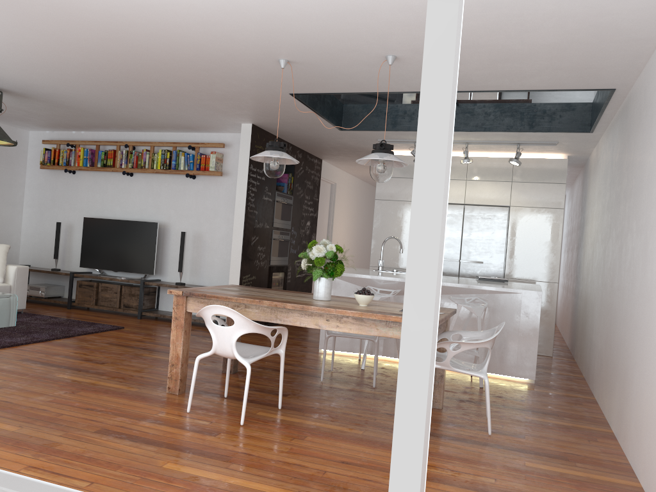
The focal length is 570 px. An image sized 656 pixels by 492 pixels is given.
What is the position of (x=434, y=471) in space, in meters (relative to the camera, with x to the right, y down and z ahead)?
(0.55, 1.17, 2.95)

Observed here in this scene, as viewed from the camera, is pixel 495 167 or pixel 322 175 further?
pixel 322 175

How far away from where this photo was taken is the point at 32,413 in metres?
3.36

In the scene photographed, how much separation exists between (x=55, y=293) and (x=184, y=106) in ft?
12.3

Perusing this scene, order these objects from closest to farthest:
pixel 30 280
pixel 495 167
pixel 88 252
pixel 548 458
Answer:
1. pixel 548 458
2. pixel 495 167
3. pixel 88 252
4. pixel 30 280

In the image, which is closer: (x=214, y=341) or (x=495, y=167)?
(x=214, y=341)

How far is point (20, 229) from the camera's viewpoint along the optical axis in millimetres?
8501

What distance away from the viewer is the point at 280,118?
6.33 metres

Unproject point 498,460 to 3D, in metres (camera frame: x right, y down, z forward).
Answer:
(0.96, 1.21, 3.20)

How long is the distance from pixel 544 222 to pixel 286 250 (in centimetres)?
340

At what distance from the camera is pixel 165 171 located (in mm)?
7545

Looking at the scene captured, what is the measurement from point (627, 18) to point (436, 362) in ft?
7.58

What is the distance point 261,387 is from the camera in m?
4.39

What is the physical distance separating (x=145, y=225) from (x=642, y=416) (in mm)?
6213

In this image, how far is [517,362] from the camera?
5.29 m

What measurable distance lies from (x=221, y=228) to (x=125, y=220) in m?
1.52

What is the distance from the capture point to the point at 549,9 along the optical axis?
3.10 metres

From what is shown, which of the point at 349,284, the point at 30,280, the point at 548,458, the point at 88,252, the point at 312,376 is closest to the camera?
the point at 548,458

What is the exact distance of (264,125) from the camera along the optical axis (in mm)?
6778

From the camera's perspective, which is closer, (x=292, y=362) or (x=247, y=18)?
(x=247, y=18)

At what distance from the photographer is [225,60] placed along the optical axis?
4425 mm

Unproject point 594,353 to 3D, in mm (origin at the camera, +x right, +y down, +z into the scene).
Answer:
(2435, 979, 5185)

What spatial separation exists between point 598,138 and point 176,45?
441 cm
